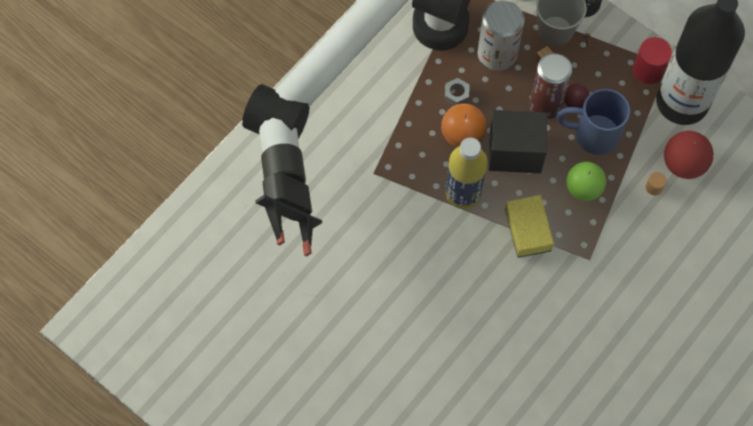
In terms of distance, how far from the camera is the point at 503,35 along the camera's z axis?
215.1 centimetres

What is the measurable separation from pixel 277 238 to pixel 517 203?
0.427 metres

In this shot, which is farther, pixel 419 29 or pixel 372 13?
pixel 419 29

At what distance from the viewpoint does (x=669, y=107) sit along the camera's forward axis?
219.4 cm

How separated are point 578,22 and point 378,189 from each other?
0.422 m

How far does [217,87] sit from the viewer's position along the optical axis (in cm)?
312.8

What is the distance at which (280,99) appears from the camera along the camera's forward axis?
2.024 meters

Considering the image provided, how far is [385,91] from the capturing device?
7.382ft

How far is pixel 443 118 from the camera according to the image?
7.150 feet

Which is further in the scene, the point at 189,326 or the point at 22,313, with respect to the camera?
the point at 22,313

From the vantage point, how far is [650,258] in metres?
2.139

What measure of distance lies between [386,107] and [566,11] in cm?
34.3

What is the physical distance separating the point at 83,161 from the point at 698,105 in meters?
1.474

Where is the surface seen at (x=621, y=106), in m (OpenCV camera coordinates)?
(0.388, -0.168, 2.163)

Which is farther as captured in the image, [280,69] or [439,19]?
[280,69]

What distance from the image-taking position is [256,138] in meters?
2.218

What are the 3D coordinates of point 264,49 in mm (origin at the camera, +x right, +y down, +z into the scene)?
(-260, -380, 3166)
